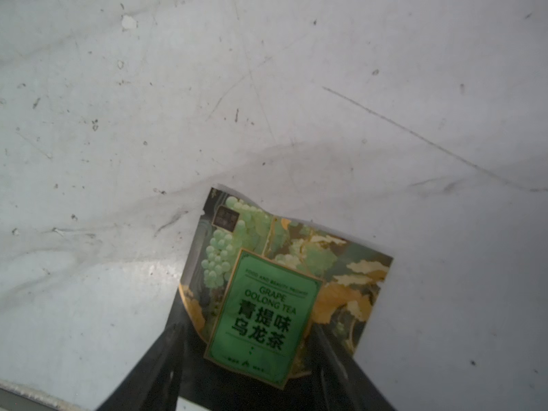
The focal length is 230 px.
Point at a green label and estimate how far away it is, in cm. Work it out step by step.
Position in the image: (270, 293)
Edge pixels: (242, 372), (282, 265)
Apparent size = √((282 − 242)² + (372 − 265)²) = 114 px
Physical size ≈ 4.5 cm
Distance = focal length × physical size ÷ apparent size = 230 × 4.5 ÷ 114 = 9.1 cm
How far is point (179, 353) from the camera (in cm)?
8.9
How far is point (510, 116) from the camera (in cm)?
8.6
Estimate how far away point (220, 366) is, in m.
0.097
